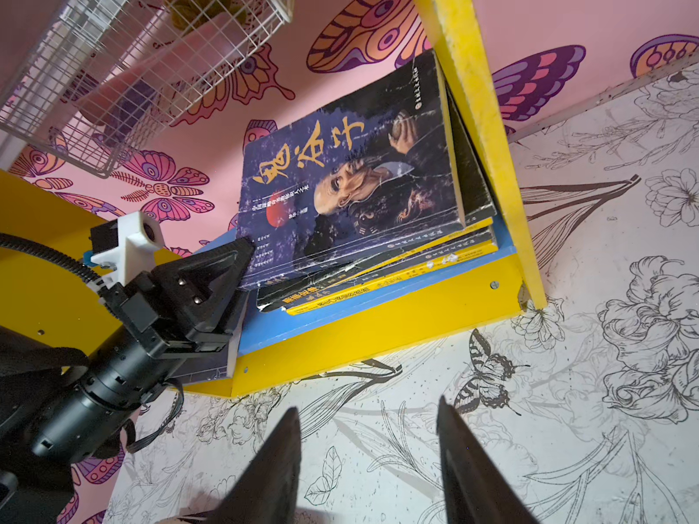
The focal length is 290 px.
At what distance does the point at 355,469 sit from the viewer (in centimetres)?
35.7

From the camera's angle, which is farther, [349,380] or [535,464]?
[349,380]

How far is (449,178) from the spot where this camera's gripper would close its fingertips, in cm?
14.6

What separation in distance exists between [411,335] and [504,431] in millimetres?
134

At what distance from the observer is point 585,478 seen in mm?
240

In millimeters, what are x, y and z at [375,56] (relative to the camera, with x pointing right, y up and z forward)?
(35, 248, 374)

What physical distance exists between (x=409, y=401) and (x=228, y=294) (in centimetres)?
23.7

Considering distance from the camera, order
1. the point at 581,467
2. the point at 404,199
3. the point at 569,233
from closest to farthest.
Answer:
the point at 404,199 < the point at 581,467 < the point at 569,233

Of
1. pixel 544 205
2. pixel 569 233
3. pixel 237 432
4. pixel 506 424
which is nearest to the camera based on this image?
pixel 506 424

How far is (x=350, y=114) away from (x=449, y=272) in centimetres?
15.1

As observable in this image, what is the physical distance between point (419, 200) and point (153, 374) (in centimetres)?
24.3

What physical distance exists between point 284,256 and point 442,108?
160mm

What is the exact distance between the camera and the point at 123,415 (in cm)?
25.0

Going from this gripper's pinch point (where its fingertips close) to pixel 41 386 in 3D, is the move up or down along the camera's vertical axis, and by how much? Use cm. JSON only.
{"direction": "down", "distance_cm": 3.3}

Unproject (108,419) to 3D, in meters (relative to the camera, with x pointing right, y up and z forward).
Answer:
(-0.185, -0.114, 0.243)

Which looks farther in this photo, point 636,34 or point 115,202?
point 115,202

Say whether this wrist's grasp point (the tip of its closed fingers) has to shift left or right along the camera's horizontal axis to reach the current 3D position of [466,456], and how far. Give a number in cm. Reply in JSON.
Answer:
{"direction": "right", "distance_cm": 2.3}

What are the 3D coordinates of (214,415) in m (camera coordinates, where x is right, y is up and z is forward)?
(-0.236, -0.254, 0.544)

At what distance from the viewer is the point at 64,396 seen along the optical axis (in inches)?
9.28

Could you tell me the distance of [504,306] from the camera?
1.047 ft

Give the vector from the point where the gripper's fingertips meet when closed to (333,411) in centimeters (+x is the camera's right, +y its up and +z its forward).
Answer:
(-2.5, -14.2, 31.3)

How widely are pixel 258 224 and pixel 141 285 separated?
99mm

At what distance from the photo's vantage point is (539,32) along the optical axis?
0.337m

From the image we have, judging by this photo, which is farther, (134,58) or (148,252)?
(134,58)

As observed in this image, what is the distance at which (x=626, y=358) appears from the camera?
0.826 ft

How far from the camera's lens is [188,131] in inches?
19.05

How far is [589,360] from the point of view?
26.6cm
